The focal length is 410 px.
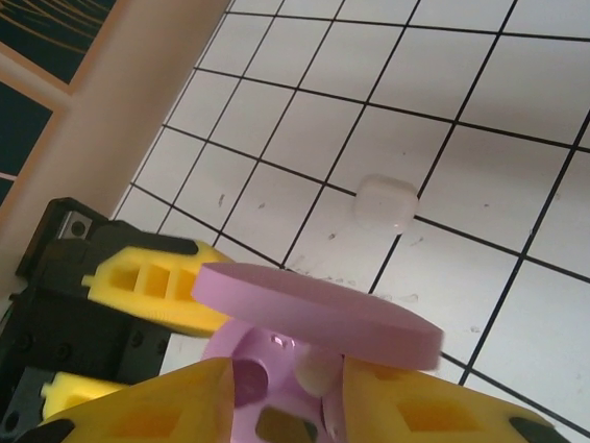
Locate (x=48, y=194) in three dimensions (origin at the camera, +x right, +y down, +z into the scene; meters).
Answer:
(-0.364, -0.040, 0.590)

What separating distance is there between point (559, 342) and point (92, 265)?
1.055 ft

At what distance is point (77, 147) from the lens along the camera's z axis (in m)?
0.60

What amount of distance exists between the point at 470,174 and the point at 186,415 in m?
0.36

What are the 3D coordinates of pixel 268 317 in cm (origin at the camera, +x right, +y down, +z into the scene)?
(-0.5, 1.8, 7.9)

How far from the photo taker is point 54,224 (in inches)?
6.08

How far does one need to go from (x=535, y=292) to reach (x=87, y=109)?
0.61 meters

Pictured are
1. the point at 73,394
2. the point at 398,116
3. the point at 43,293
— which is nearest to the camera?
the point at 73,394

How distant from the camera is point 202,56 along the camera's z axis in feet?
2.04

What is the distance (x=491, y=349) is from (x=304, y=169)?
255 mm

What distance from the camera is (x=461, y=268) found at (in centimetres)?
35.4

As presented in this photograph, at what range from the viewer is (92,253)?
136 millimetres

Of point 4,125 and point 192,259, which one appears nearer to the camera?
point 192,259

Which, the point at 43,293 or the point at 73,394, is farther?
the point at 43,293

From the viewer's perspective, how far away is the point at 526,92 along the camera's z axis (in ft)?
1.24

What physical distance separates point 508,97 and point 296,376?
37.7 centimetres

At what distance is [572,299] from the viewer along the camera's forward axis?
311 millimetres

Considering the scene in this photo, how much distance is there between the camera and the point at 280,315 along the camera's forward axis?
7.8 centimetres

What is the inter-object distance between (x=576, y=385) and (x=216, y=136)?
1.513ft

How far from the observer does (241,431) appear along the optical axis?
0.10 m

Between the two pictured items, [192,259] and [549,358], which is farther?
[549,358]

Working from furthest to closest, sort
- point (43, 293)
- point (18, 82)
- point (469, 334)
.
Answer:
point (18, 82) → point (469, 334) → point (43, 293)

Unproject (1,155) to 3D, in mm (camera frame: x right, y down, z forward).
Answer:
(-392, -88, 531)
